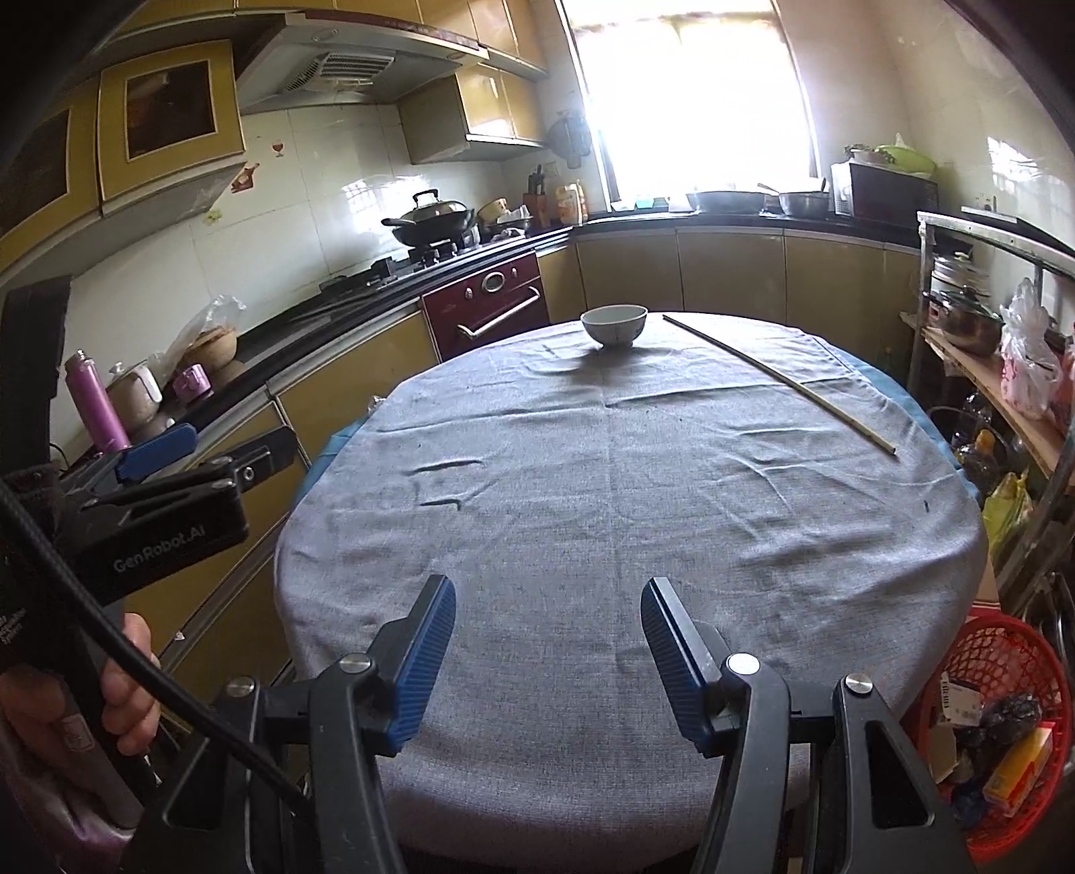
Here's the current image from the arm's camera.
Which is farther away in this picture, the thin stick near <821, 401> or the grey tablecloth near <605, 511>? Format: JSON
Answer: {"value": "thin stick"}
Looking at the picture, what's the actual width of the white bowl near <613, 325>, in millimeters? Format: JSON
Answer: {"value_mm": 102}
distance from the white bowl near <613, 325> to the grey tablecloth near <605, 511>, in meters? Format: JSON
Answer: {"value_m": 0.388}
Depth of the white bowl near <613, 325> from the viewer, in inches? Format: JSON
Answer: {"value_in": 25.0}
